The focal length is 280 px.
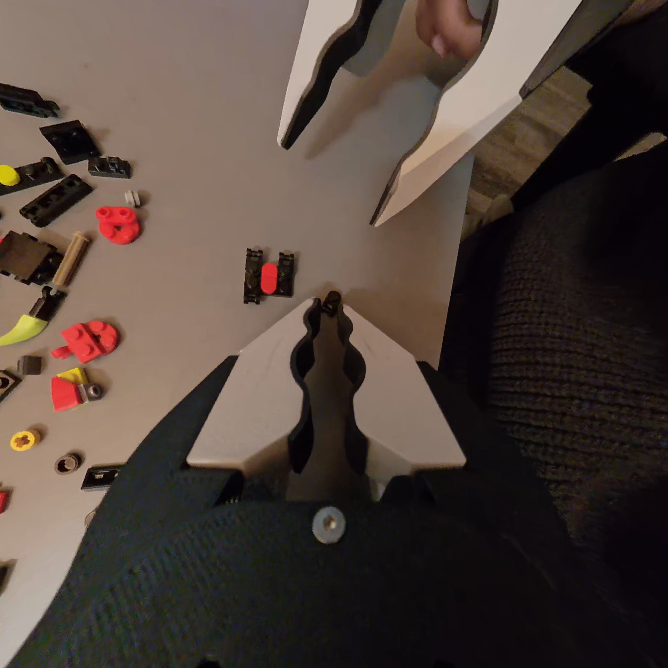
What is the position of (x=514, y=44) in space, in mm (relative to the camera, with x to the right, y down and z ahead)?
(58, -93, 90)

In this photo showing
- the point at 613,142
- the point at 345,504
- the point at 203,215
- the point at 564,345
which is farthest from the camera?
the point at 613,142

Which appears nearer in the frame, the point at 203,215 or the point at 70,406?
the point at 70,406

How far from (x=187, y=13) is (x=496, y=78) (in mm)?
183

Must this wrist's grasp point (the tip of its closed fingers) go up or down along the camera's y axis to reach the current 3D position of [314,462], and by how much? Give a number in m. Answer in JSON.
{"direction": "down", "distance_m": 0.079}

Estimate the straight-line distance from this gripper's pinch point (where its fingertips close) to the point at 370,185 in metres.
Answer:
0.085

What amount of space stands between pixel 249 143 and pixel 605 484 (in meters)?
0.228

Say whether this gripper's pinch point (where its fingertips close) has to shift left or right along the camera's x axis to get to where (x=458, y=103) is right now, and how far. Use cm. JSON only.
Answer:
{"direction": "right", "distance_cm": 4.4}

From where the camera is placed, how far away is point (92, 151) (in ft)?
0.442

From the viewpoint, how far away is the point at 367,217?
17.1cm

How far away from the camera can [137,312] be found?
0.132m

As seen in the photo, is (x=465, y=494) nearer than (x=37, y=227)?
Yes

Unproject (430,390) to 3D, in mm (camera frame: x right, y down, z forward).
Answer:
(29, 17, 84)

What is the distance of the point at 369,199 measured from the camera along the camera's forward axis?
0.174 metres

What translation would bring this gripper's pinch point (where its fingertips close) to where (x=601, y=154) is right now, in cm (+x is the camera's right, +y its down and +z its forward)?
(23.1, -14.1, 9.0)

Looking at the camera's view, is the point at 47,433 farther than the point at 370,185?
No

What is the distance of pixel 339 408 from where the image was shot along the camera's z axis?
149 mm

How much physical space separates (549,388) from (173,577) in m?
0.140

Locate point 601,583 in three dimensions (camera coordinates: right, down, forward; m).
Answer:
(0.097, 0.091, 0.102)

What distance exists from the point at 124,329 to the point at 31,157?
9.2 centimetres

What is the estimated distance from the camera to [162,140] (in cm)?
14.7

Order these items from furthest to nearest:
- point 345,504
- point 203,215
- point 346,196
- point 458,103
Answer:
point 346,196, point 203,215, point 458,103, point 345,504

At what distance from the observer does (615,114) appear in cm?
21.6

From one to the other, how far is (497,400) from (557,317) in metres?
0.047

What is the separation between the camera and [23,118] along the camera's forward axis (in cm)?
13.2

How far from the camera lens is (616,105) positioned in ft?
0.693

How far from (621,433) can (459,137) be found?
124mm
